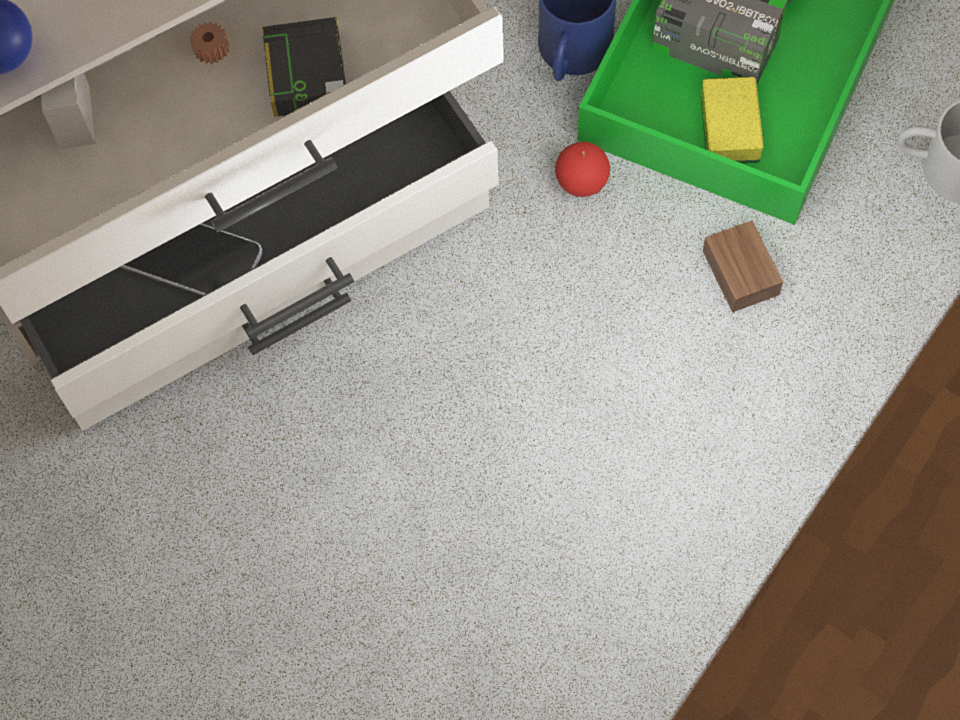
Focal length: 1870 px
- How far away from the viewer does the gear at pixel 209,42 sit, in metres? Roughly is fine.
= 1.7
- How far from the camera would you say the surface at 826,66 is, in metres? Roughly is fine.
= 2.1
- How much distance separates the camera from the surface at 853,568, in metres? Roughly is fine.
= 2.9
